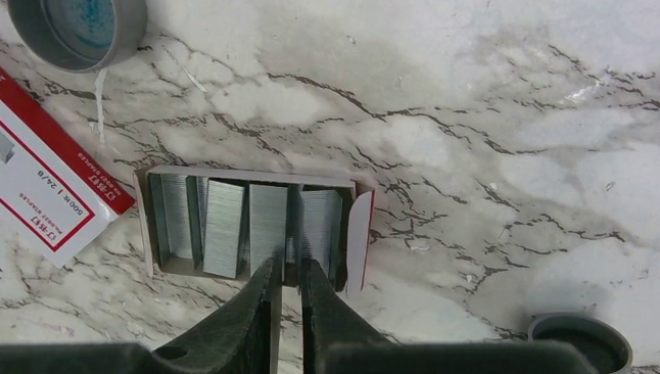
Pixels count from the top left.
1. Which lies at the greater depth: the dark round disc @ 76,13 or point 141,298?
The farther one is point 141,298.
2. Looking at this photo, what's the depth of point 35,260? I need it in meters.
It's about 0.172 m away.
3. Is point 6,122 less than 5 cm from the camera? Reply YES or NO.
NO.
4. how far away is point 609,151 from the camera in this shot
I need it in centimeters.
Maybe 13.4 cm.
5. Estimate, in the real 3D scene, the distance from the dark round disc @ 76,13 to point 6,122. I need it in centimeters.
They're about 4.2 cm apart.
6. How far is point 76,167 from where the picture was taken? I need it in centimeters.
I'd say 14.3 cm.
